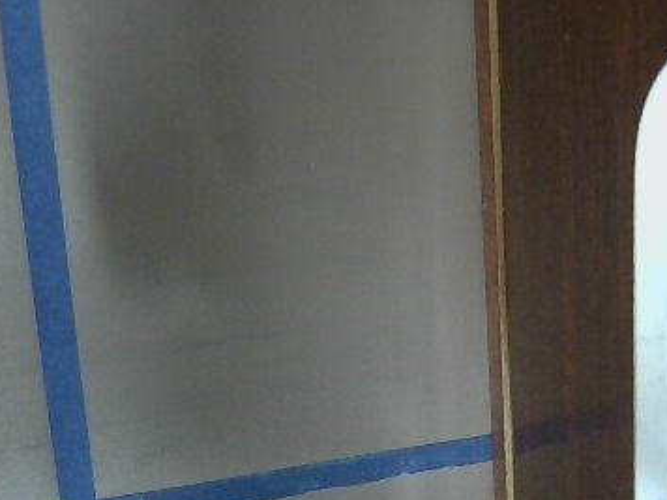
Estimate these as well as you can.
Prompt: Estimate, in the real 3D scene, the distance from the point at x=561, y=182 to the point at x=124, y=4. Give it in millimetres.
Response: approx. 127 millimeters

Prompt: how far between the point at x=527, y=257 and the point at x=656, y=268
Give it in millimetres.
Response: approx. 126 millimeters

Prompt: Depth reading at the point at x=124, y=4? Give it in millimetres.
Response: approx. 241 millimeters

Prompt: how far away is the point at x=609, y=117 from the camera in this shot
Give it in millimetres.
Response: approx. 195 millimeters

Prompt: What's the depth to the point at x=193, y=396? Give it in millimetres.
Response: approx. 269 millimeters

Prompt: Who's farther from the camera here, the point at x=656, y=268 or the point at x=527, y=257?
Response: the point at x=527, y=257

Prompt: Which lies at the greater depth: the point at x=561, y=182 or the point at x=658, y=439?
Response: the point at x=561, y=182

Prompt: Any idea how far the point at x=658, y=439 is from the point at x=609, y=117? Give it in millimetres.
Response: approx. 91 millimeters

